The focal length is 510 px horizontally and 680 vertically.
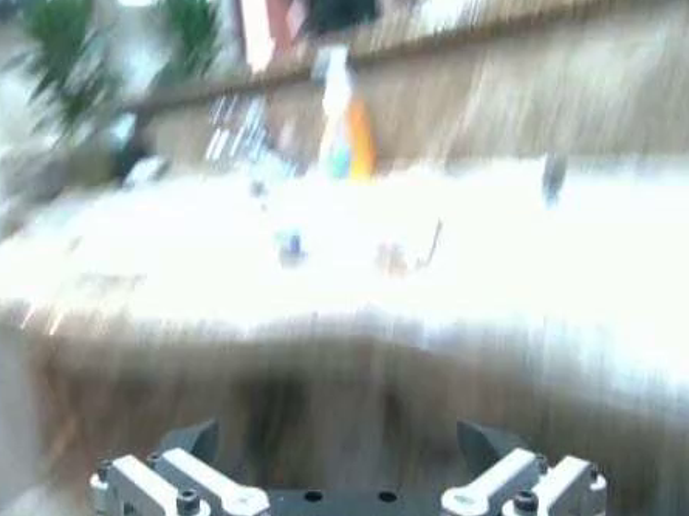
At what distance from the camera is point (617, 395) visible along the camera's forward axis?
27.4 centimetres

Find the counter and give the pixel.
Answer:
(465, 222)

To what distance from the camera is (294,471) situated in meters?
0.45

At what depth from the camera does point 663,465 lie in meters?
0.26

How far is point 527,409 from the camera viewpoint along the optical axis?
0.32 metres

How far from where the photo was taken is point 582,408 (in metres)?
0.29
